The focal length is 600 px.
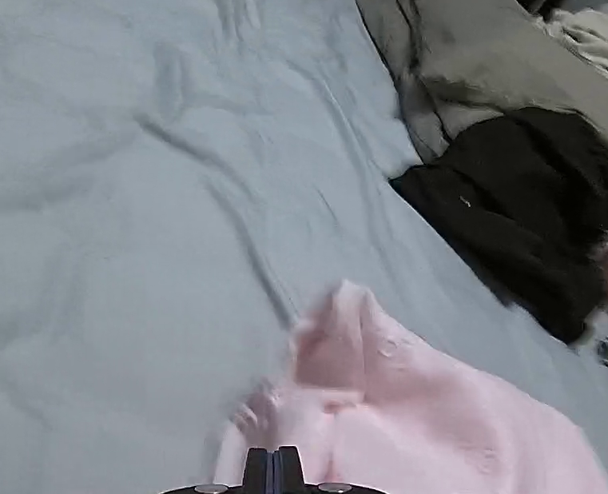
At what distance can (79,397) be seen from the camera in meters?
0.26

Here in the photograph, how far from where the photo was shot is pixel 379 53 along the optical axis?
93.7 cm

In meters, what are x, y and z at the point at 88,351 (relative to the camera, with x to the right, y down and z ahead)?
(-0.109, 0.051, 0.283)

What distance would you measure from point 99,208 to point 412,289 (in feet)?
0.85

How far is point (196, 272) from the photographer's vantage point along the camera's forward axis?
1.194 feet

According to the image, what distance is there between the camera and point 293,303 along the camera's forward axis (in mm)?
393

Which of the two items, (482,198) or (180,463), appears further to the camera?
(482,198)

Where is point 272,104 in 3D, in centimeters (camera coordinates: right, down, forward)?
(-3.0, -14.4, 58.7)

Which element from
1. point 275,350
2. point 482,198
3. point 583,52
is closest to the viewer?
point 275,350

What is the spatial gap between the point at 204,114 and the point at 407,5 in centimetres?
64.8

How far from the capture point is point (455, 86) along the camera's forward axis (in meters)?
0.70

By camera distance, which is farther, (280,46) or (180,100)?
(280,46)

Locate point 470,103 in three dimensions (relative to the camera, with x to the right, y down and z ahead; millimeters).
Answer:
(205, -180, 699)

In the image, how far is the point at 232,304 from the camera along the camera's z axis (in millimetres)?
362

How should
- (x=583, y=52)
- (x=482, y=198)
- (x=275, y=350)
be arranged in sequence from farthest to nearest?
1. (x=583, y=52)
2. (x=482, y=198)
3. (x=275, y=350)

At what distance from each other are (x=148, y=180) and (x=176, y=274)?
85 millimetres

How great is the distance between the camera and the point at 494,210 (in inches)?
24.20

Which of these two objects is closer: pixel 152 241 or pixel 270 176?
pixel 152 241

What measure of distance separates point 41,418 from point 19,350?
3.8 cm

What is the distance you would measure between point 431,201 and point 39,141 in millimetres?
376

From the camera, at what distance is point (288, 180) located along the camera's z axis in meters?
0.50

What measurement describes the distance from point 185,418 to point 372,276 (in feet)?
0.72

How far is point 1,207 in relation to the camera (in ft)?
1.04
